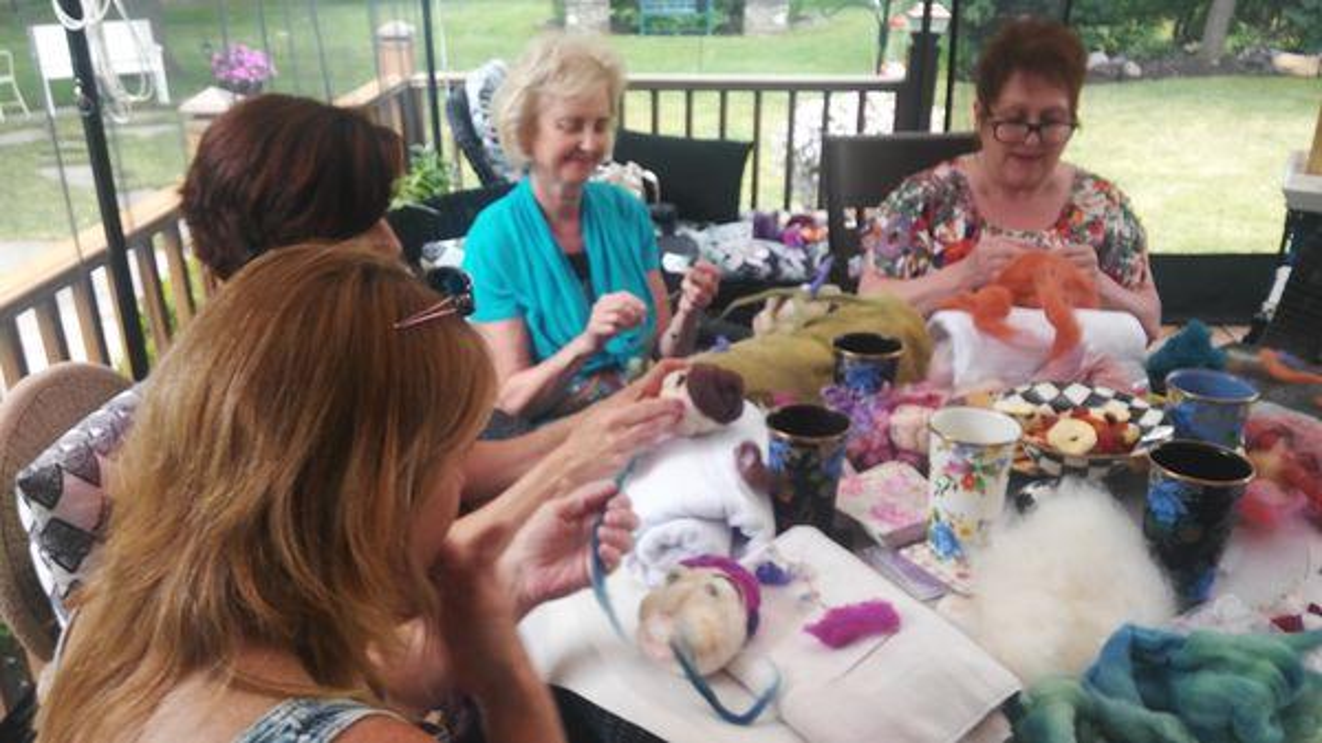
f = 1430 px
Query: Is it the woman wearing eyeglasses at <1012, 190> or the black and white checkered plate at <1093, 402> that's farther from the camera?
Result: the woman wearing eyeglasses
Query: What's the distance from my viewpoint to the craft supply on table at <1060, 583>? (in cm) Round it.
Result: approx. 135 cm
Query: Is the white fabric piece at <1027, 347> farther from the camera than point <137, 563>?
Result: yes
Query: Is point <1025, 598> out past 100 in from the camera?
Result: no
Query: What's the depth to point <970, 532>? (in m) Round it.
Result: approx. 1.48 m
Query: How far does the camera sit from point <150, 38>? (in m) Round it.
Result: approx. 3.07 m
